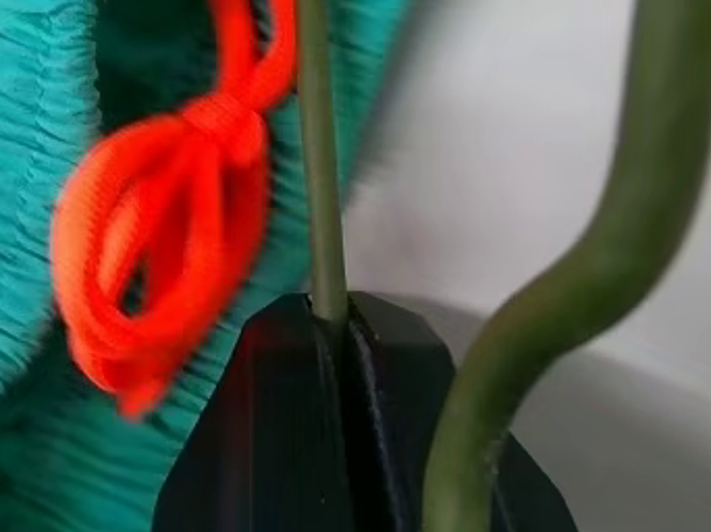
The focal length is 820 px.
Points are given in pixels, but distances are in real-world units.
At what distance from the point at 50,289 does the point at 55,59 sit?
0.082 ft

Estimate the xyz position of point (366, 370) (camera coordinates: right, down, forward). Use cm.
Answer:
(0.1, 0.9, 7.5)

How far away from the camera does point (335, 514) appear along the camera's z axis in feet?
0.20

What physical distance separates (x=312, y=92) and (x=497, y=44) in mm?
23

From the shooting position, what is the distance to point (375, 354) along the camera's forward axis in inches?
2.98

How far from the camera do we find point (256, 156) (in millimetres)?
90

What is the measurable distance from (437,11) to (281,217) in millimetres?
29

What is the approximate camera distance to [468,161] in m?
0.09

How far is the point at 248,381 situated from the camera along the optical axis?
7.2 centimetres

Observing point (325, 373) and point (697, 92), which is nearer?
point (697, 92)

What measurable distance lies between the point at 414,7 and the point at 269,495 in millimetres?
58

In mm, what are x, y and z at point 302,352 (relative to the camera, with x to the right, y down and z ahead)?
(-5, 8, 75)

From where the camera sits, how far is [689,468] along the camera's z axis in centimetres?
8.9

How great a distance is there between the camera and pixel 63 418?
95 mm

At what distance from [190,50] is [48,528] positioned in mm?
59

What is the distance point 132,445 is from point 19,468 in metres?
0.02

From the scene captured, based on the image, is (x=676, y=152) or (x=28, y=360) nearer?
(x=676, y=152)

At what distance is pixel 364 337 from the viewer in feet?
0.26

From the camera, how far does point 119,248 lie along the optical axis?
0.266 feet

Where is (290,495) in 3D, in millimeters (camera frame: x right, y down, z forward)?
(-5, 17, 63)

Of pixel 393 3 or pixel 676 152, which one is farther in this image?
pixel 393 3
